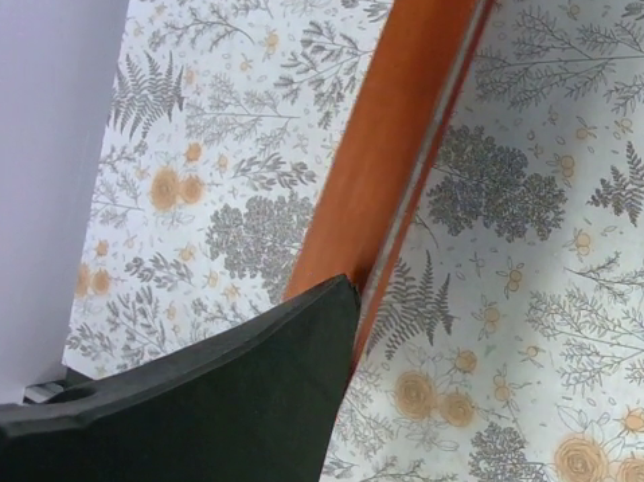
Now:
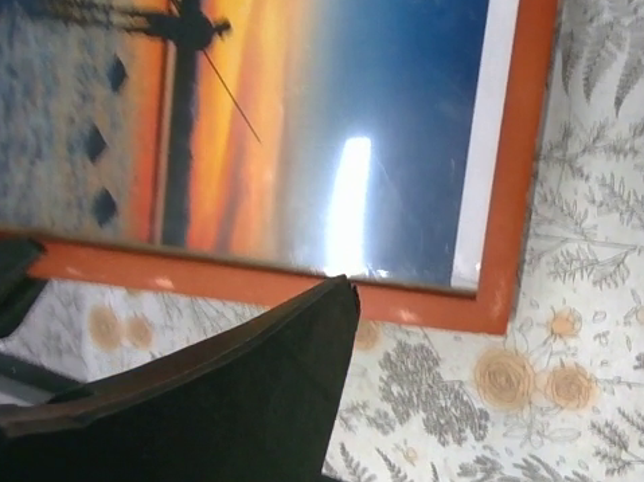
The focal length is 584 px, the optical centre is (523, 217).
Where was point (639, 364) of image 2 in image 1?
out of view
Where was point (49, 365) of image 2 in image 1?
hidden
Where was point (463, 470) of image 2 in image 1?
out of view
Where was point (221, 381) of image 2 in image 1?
on the gripper
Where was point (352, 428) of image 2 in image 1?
out of view
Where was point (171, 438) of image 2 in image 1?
on the gripper
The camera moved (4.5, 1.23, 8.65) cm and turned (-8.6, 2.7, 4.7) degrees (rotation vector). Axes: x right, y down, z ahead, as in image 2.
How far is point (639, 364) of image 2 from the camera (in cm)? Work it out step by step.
Same point in image 1: out of view, so can't triangulate
Estimated depth ≈ 33.1 cm
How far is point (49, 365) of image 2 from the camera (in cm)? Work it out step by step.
Same point in image 1: hidden, so can't triangulate
Estimated depth ≈ 51.0 cm
